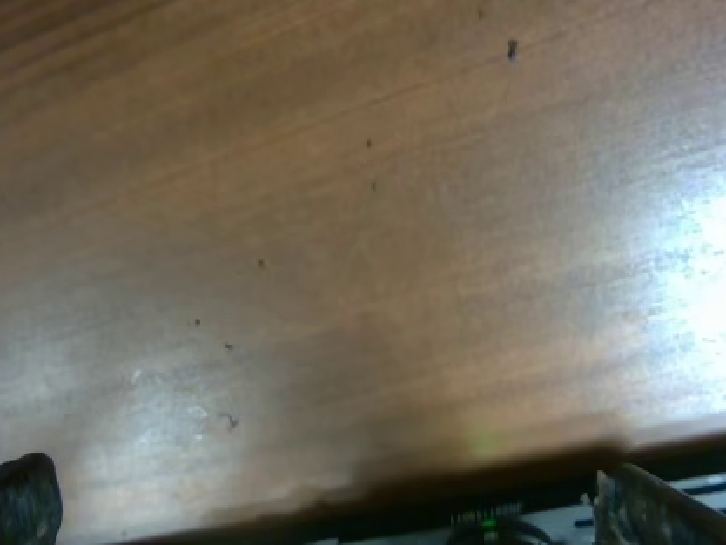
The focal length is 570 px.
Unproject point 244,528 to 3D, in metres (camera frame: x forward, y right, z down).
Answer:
(0.403, -0.086, 0.186)

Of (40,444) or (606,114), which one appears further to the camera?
(40,444)

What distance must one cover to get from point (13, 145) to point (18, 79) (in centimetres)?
3.6

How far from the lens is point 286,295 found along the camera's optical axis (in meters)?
0.316

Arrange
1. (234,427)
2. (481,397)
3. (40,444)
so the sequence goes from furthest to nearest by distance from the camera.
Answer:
1. (40,444)
2. (234,427)
3. (481,397)

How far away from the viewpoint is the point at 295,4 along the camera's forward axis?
0.823ft

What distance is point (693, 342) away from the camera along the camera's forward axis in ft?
0.992

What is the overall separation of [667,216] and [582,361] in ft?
0.290

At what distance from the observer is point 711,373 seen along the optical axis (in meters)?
0.310

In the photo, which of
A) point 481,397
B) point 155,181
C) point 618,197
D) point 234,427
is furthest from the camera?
point 234,427

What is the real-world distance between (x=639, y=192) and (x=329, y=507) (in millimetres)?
275

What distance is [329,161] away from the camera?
0.281 meters

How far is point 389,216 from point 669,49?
0.141 m

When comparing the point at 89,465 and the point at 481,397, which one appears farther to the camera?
the point at 89,465

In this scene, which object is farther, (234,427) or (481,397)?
(234,427)

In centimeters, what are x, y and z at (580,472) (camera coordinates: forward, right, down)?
(34.8, 13.2, 12.2)

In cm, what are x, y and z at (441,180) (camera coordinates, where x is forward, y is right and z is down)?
(27.9, 3.8, -4.5)

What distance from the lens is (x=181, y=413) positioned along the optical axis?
36.2 cm

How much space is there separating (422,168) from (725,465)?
9.43 inches

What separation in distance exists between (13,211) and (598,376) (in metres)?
0.342

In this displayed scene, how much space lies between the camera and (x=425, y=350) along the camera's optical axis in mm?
322

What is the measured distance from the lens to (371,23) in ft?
0.825

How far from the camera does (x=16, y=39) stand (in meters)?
0.269
